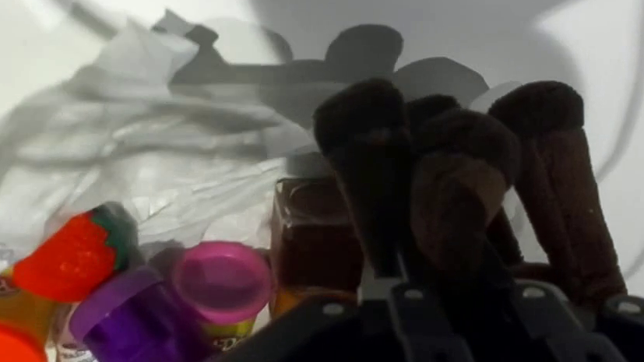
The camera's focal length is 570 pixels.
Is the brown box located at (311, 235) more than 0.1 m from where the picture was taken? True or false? true
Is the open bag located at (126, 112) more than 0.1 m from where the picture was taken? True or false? true
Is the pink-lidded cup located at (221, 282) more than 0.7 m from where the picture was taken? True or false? false
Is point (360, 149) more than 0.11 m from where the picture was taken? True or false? true
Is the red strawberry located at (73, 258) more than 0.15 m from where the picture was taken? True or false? true
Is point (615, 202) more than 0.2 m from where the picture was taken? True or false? true
